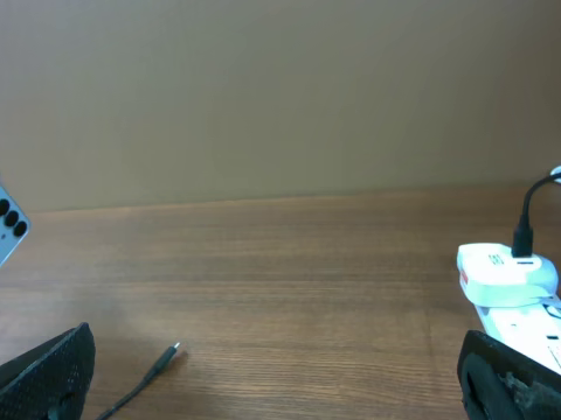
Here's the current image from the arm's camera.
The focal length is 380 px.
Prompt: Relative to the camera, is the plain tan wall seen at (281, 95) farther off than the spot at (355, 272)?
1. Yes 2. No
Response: 1. Yes

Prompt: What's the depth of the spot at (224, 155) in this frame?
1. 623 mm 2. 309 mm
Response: 1. 623 mm

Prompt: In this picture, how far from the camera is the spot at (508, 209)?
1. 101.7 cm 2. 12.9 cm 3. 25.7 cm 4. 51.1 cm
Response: 4. 51.1 cm

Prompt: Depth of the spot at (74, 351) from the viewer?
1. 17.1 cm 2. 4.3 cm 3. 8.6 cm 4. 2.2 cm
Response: 3. 8.6 cm

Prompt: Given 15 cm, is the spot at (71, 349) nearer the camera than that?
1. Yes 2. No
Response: 1. Yes

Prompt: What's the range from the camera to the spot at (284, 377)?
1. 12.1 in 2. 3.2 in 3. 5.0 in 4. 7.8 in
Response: 1. 12.1 in

